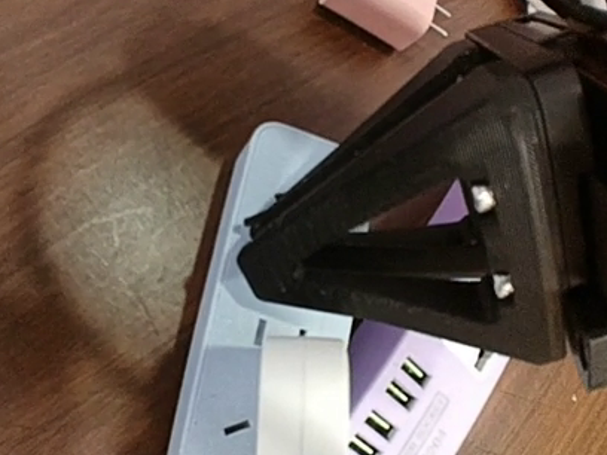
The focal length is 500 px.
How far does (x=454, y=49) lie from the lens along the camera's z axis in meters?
0.118

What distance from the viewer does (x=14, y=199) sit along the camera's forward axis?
0.142 metres

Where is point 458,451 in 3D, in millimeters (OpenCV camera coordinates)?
(71, 101, 204)

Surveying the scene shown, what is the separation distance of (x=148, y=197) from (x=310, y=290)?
71mm

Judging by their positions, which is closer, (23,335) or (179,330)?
(23,335)

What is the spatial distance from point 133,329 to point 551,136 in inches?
5.22

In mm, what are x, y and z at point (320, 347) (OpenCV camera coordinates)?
(3, 23, 93)

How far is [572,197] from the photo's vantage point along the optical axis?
8.3 cm

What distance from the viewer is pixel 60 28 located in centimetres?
15.4

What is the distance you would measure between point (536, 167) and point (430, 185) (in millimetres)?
21

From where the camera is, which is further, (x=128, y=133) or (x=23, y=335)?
(x=128, y=133)

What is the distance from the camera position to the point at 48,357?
14.0 centimetres

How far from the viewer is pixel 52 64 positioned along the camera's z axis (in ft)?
0.500

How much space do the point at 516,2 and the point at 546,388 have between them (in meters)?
0.225

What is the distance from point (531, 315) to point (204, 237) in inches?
4.31

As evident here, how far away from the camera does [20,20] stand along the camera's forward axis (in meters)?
0.148

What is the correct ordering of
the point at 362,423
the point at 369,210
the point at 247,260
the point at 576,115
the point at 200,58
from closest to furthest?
the point at 576,115, the point at 369,210, the point at 247,260, the point at 362,423, the point at 200,58

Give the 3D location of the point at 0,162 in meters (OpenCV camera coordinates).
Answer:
(-0.098, -0.021, 0.141)

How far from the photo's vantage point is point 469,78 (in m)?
0.092

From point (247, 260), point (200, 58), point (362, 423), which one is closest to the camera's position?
point (247, 260)

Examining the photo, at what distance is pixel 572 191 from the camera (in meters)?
0.083

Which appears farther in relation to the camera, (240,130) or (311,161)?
(240,130)

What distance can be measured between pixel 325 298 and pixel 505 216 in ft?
0.166
